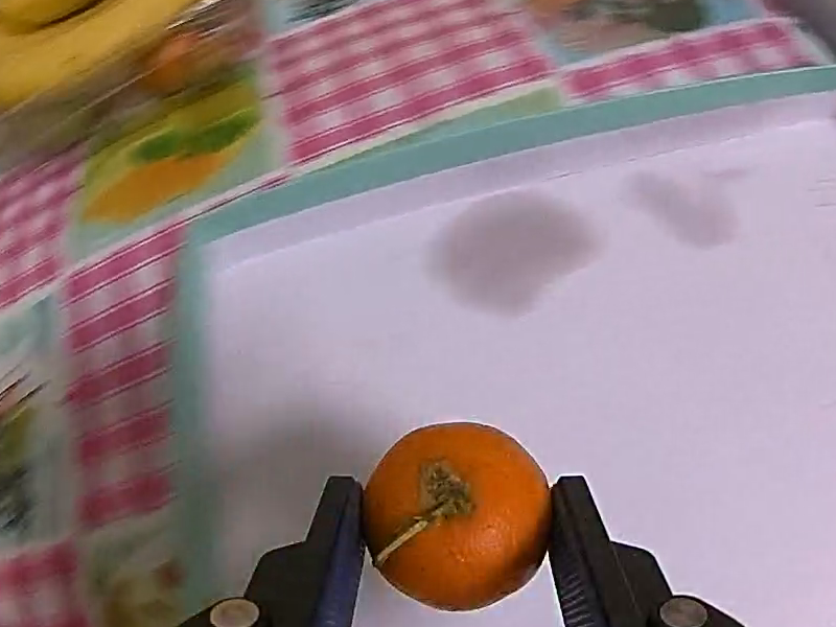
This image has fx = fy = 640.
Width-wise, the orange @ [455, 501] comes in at 32 millimeters.
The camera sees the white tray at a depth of 202 millimeters.
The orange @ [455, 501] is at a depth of 102 millimeters.
